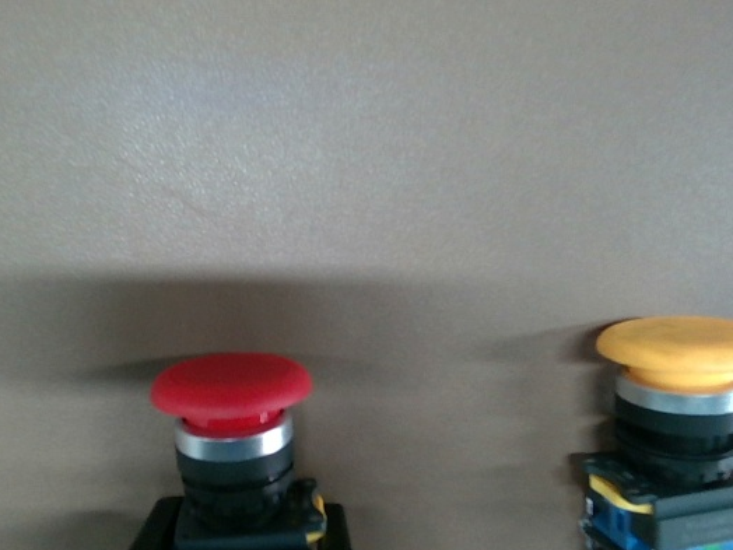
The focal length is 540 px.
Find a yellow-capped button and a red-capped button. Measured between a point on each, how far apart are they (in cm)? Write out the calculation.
Yellow-capped button: pixel (681, 356), depth ≈ 13.6 cm
Red-capped button: pixel (237, 392), depth ≈ 12.3 cm
Difference across the image ≈ 11.1 cm
Depth difference = 13.6 - 12.3 = 1.3 cm
Distance = √(difference across the image² + depth difference²) = √(11.1² + 1.3²) = 11.2 cm
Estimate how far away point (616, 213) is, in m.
0.152
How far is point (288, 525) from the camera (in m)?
0.129
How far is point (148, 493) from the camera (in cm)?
15.4
